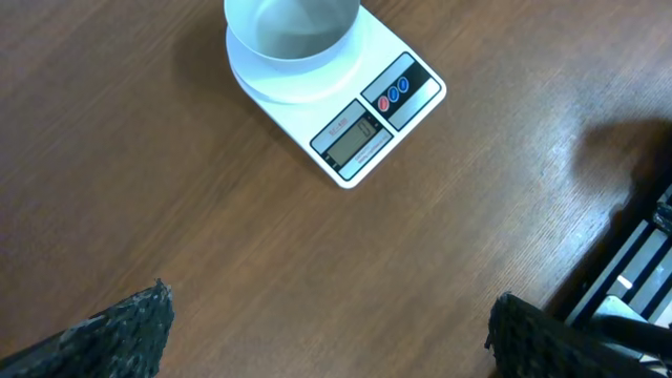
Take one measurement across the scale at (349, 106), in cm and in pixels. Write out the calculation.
Actual span ≈ 15.2 cm
Edge pixels: (277, 122), (379, 21)
Span in the image = √((379 − 277)² + (122 − 21)²) = 144 px
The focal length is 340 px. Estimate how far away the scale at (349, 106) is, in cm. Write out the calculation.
Distance from the camera = focal length × actual span / span in the image = 340 × 15.2 / 144 = 35.9 cm
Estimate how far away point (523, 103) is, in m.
0.36
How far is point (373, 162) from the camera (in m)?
0.34
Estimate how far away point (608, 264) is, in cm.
31.6
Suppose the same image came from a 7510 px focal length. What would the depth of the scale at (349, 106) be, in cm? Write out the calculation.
Distance from the camera = focal length × actual span / span in the image = 7510 × 15.2 / 144 = 792.7 cm
